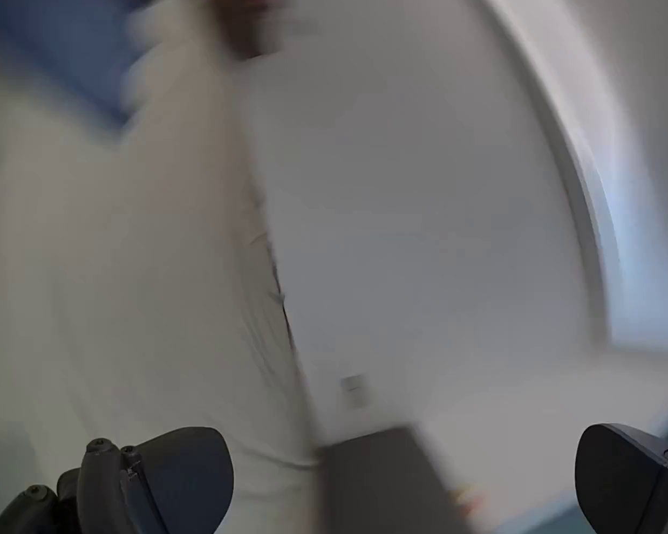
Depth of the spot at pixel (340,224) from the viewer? 82.7 centimeters
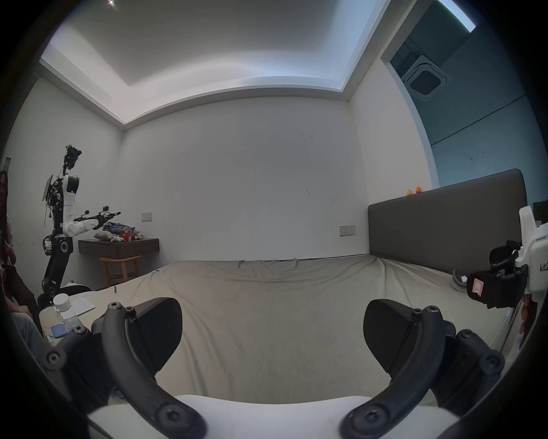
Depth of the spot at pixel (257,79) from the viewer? 140.7 centimeters
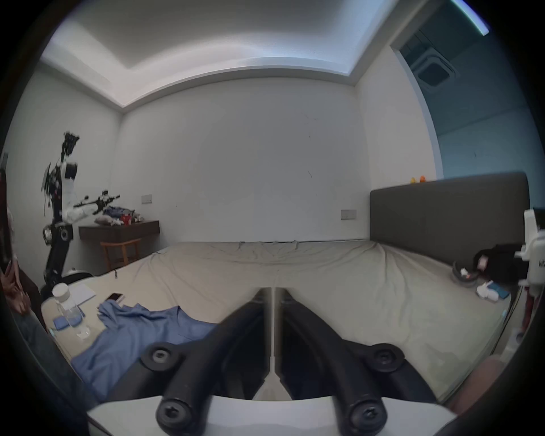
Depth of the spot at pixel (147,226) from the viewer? 130.3 centimeters
